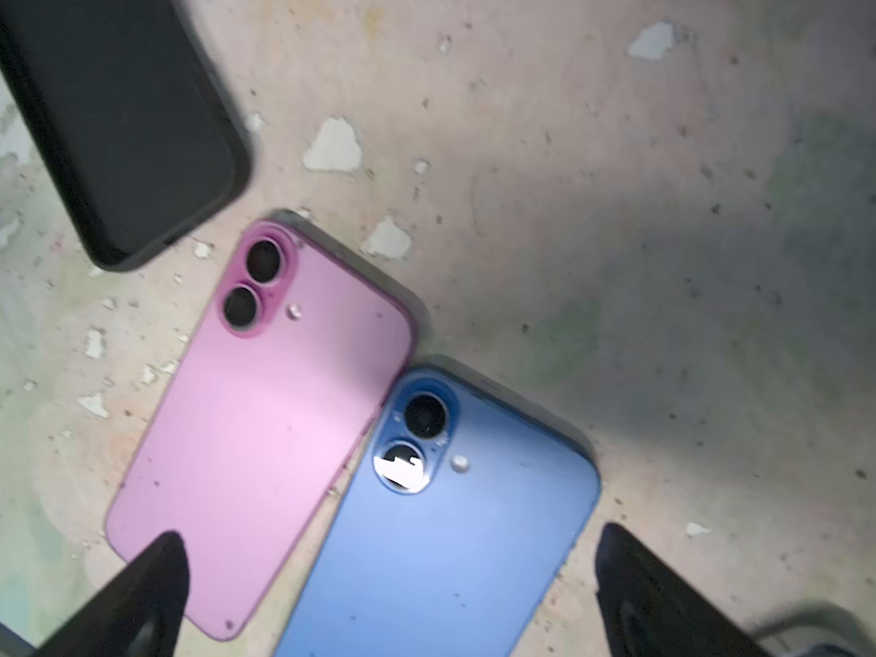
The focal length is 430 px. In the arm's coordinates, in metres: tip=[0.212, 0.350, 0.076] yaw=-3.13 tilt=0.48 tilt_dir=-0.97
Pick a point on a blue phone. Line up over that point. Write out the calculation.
Blue phone: at (445, 540)
Spot straight below the gripper: (422, 454)
Error right in the image ~ 0.008 m
Error up in the image ~ -0.027 m
Image right, in the arm's axes = (cos(yaw), sin(yaw)) = (cos(-3.13), sin(-3.13)) = (-1.000, -0.012)
Image up, in the arm's axes = (-sin(yaw), cos(yaw)) = (0.012, -1.000)
Move = error right * image right + error up * image up = 0.008 * (-1.000, -0.012) + (-0.027) * (0.012, -1.000) = (-0.008, 0.027) m
Goal = tip + move = (0.212, 0.350) + (-0.008, 0.027) = (0.204, 0.377) m
Length of the move = sqrt((-0.008)**2 + 0.027**2) = 0.028 m
Lined up before moving (within 0.02 m)? 0.028 >= 0.02, so no
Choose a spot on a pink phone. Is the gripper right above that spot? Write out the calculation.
Pink phone: at (257, 432)
Spot straight below the gripper: (422, 454)
Error right in the image ~ -0.064 m
Error up in the image ~ 0.000 m
Image right, in the arm's axes = (cos(yaw), sin(yaw)) = (cos(-3.13), sin(-3.13)) = (-1.000, -0.012)
Image up, in the arm's axes = (-sin(yaw), cos(yaw)) = (0.012, -1.000)
Move = error right * image right + error up * image up = -0.064 * (-1.000, -0.012) + 0.000 * (0.012, -1.000) = (0.064, 0.001) m
Goal = tip + move = (0.212, 0.350) + (0.064, 0.001) = (0.276, 0.351) m
Length of the move = sqrt(0.064**2 + 0.001**2) = 0.064 m
Lined up (within 0.02 m)? 0.064 >= 0.02, so no
